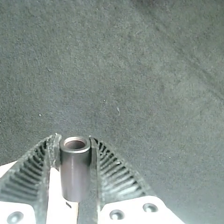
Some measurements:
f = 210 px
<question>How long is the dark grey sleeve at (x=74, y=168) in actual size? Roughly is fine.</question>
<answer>0.04 m.</answer>
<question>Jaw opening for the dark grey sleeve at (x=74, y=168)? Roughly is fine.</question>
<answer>0.02 m.</answer>
